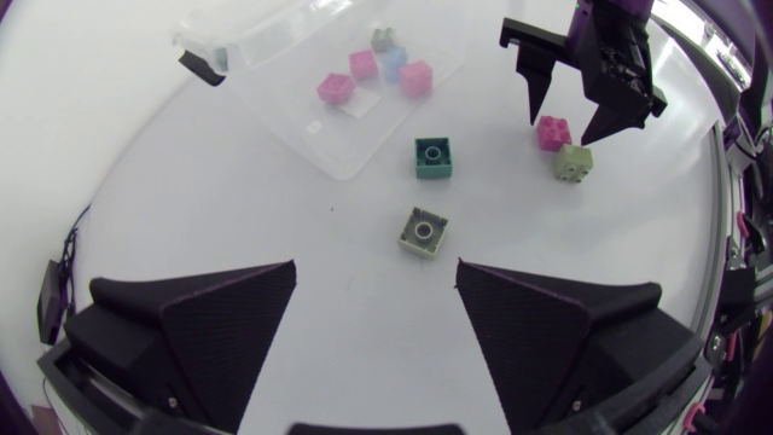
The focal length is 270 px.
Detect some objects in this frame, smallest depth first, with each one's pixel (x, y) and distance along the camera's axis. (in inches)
teal toy block: [571, 162], 7.8 in
teal toy block: [423, 233], 8.4 in
pink toy block: [552, 133], 8.7 in
teal toy block: [434, 160], 9.1 in
pink toy block: [416, 79], 10.6 in

